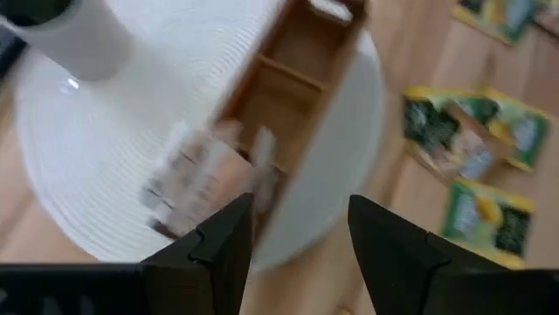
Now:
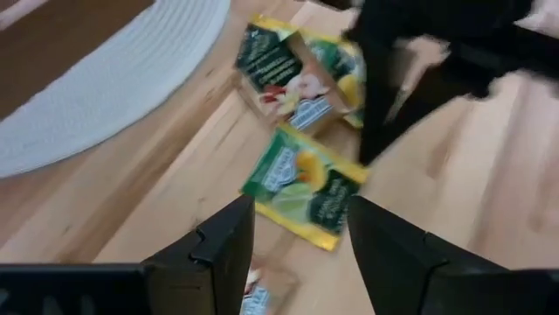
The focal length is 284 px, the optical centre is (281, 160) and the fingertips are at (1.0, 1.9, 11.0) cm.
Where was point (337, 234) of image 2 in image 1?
[521, 257]
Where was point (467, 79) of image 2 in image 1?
out of view
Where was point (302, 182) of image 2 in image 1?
[485, 221]
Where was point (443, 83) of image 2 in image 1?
out of view
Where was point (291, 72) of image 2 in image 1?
[451, 131]
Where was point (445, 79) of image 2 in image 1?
out of view
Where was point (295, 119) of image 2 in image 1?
[465, 171]
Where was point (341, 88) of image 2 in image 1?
[495, 134]
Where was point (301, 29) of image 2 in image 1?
[449, 92]
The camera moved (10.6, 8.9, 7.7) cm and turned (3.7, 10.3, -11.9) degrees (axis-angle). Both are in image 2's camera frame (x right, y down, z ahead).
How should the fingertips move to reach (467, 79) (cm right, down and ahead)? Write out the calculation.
Match in image 1: out of view, so can't triangulate
Estimated depth ≈ 12.1 cm
Right of the camera = (x − centre x) × depth / focal length = (467 − 281) × 12.1 / 284 = 7.9 cm
Down from the camera = (y − centre y) × depth / focal length = (79 − 160) × 12.1 / 284 = -3.5 cm
Offset = (right, down, depth) − fingertips = (7.9, -3.5, 12.1) − (1.0, 1.9, 11.0) = (6.9, -5.4, 1.1) cm
Between the fingers? no
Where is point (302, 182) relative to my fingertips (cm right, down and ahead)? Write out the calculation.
Match in image 1: (485, 221)
Lens distortion: small
Without the rotation = (485, 221) rotated by (-3.7, -10.3, 11.9) degrees = (402, 266)
Parallax in x = 402 − 302 = 100 px
Pixels from centre = 402 − 281 = 121 px
Depth = (focal length × move right − pixels from centre × move ahead) / parallax = (284 × 10.6 − 121 × 7.7) / 100 = (3010.4 − 931.7) / 100 = 2078.7 / 100 = 20.8 cm
Right of the camera = (x − centre x) × depth / focal length = (302 − 281) × 20.8 / 284 = 1.5 cm
Down from the camera = (y − centre y) × depth / focal length = (182 − 160) × 20.8 / 284 = 1.6 cm
Offset = (right, down, depth) − fingertips = (1.5, 1.6, 20.8) − (1.0, 1.9, 11.0) = (0.5, -0.3, 9.8) cm
Between the fingers? no
